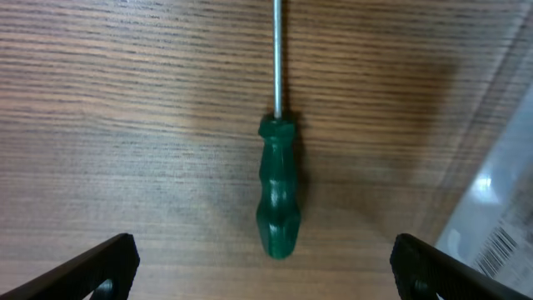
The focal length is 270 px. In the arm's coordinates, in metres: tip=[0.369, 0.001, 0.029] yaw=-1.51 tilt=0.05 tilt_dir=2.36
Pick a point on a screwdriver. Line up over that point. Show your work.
Screwdriver: at (278, 217)
Going straight down, the gripper lands at: (268, 201)
Error right in the image ~ 0.005 m
Error up in the image ~ -0.007 m
Image right, in the arm's axes = (cos(yaw), sin(yaw)) = (cos(-1.51), sin(-1.51)) = (0.061, -0.998)
Image up, in the arm's axes = (-sin(yaw), cos(yaw)) = (0.998, 0.061)
Move = error right * image right + error up * image up = 0.005 * (0.061, -0.998) + (-0.007) * (0.998, 0.061) = (-0.007, -0.005) m
Goal = tip + move = (0.369, 0.001) + (-0.007, -0.005) = (0.362, -0.004) m
Length of the move = sqrt((-0.007)**2 + (-0.005)**2) = 0.009 m
Lined up before moving (within 0.02 m)? 0.009 < 0.02, so yes
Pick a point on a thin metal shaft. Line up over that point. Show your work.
Thin metal shaft: at (278, 77)
Going straight down, the gripper lands at: (268, 201)
Error right in the image ~ 0.003 m
Error up in the image ~ 0.050 m
Image right, in the arm's axes = (cos(yaw), sin(yaw)) = (cos(-1.51), sin(-1.51)) = (0.061, -0.998)
Image up, in the arm's axes = (-sin(yaw), cos(yaw)) = (0.998, 0.061)
Move = error right * image right + error up * image up = 0.003 * (0.061, -0.998) + 0.050 * (0.998, 0.061) = (0.050, 0.000) m
Goal = tip + move = (0.369, 0.001) + (0.050, 0.000) = (0.419, 0.001) m
Length of the move = sqrt(0.050**2 + 0.000**2) = 0.050 m
Lined up before moving (within 0.02 m)? 0.050 >= 0.02, so no
